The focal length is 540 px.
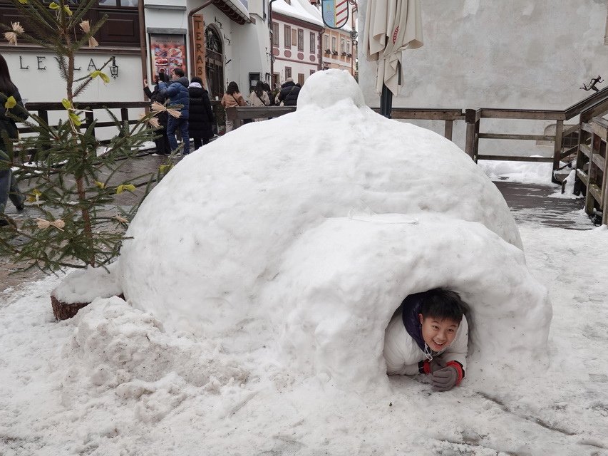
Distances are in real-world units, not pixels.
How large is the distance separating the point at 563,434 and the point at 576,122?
10747 millimetres

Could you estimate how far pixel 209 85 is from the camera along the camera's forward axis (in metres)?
20.8

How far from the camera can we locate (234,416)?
2400 millimetres

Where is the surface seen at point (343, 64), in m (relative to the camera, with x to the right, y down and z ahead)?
(4.04, -16.61, 54.70)

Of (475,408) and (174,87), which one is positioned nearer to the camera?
(475,408)

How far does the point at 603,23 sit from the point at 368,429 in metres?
11.4

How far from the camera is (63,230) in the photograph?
3.19 meters

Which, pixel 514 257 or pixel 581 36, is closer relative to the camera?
pixel 514 257

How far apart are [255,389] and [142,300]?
0.95 meters

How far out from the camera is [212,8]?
20661mm

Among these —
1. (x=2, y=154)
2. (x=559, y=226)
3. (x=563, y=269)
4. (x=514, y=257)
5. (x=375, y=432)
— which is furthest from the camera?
(x=559, y=226)

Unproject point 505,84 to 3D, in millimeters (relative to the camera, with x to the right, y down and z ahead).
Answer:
(4159, -2964, 11188)

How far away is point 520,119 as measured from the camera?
10178 millimetres

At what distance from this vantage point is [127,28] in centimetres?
1660

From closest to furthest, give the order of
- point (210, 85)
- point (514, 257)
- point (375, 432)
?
point (375, 432)
point (514, 257)
point (210, 85)

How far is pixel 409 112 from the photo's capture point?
914 cm

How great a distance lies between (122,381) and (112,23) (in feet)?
53.6

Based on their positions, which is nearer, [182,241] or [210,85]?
[182,241]

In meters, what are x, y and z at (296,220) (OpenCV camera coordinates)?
(-0.04, -0.04, 2.82)

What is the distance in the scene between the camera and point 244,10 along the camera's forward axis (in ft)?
77.9

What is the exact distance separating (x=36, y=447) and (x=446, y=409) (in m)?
1.79

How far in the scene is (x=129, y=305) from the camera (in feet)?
10.3

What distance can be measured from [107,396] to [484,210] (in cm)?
224
